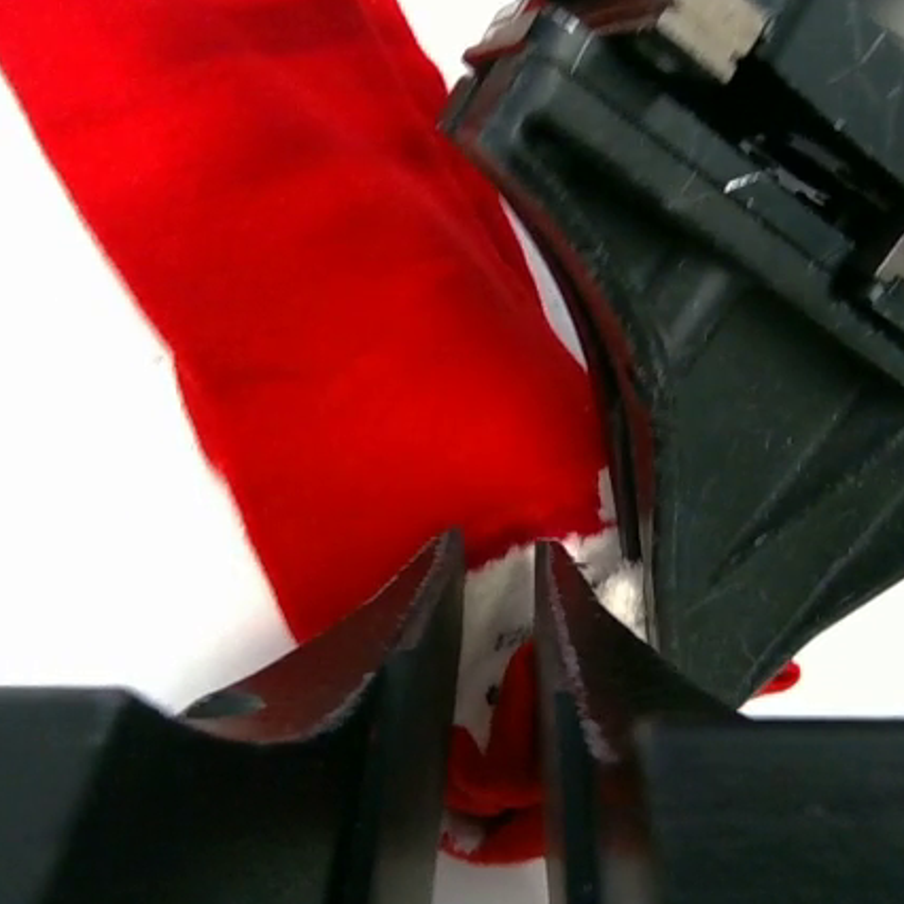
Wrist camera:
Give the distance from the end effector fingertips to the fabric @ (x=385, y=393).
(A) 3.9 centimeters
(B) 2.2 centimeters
A
